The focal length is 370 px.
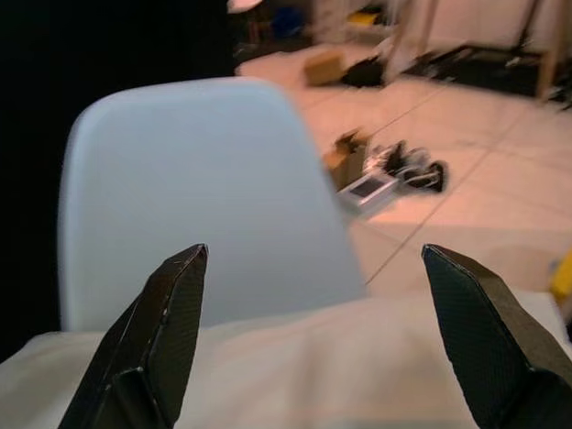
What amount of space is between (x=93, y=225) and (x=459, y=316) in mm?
393

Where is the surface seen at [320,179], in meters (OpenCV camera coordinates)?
(0.038, -0.040, 0.415)

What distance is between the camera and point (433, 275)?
0.349ft

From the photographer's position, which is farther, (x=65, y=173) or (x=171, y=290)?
(x=65, y=173)

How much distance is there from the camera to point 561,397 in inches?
2.54

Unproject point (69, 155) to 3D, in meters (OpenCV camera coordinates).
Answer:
(-0.233, -0.064, 0.392)

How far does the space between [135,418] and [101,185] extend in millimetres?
369

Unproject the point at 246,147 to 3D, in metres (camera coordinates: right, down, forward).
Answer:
(-0.044, -0.074, 0.404)

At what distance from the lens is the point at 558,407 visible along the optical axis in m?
0.065

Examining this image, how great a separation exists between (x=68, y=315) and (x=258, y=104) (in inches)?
12.20

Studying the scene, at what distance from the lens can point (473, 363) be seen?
0.085m

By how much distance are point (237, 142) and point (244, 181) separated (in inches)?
1.68

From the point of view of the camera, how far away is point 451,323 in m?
0.096

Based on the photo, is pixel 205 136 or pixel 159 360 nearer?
pixel 159 360

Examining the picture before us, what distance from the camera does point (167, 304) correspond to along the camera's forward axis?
3.12 inches

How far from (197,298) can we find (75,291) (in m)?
0.369

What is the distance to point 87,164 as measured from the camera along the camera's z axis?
1.260 ft

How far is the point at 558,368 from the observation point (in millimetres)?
66

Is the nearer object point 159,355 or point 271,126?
point 159,355

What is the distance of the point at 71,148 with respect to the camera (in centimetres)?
39.0
